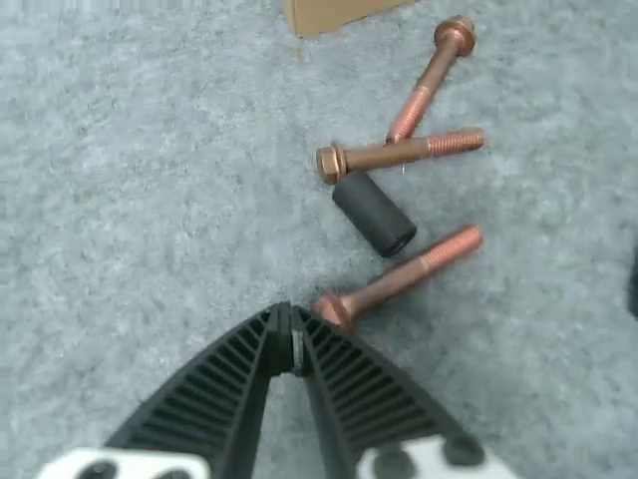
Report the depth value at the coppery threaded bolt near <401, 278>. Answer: 171 millimetres
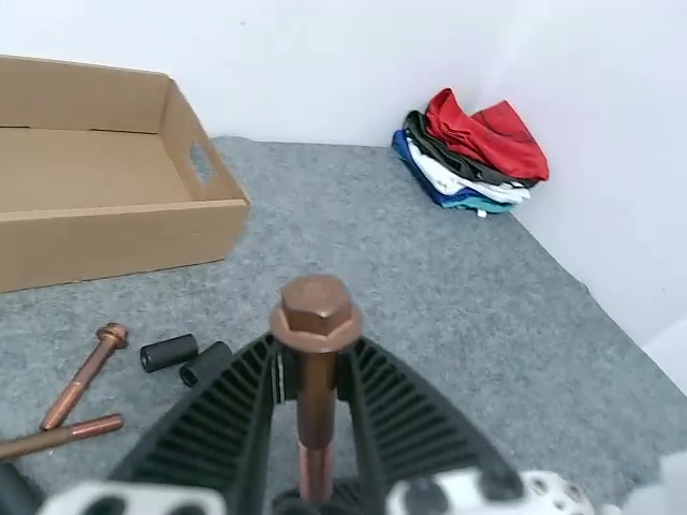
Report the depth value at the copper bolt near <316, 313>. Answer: 114 millimetres
